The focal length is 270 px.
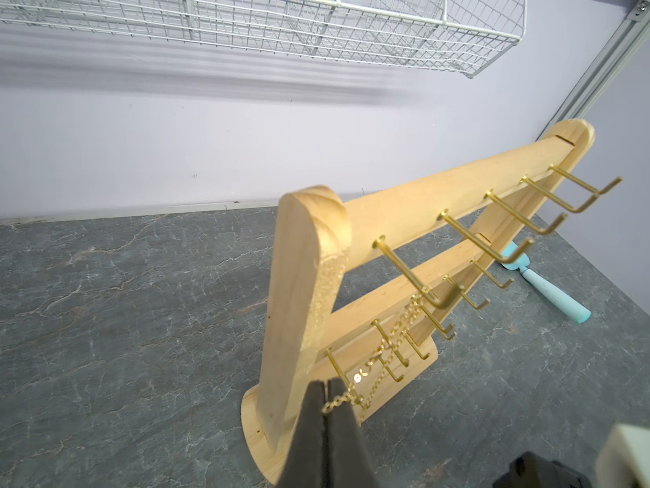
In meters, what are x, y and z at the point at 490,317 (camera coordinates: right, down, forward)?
(0.258, 0.107, 0.437)

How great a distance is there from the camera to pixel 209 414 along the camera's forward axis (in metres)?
0.28

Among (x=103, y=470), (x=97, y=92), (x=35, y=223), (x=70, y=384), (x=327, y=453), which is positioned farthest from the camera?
(x=35, y=223)

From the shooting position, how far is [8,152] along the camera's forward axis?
357mm

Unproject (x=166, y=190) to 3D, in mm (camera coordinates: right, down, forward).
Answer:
(-271, -87, 460)

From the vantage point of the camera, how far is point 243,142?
452 mm

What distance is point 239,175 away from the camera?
0.49 metres

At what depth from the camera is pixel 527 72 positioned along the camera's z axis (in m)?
0.54

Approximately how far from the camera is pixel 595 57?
573 millimetres

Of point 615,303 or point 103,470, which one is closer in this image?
point 103,470

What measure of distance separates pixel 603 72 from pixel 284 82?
0.67 metres

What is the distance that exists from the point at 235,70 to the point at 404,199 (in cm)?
38.1

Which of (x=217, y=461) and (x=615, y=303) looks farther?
(x=615, y=303)

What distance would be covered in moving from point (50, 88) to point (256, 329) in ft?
1.25

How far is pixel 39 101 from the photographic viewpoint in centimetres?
33.4

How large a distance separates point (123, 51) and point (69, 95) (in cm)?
9.0

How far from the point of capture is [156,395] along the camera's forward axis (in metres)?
0.28
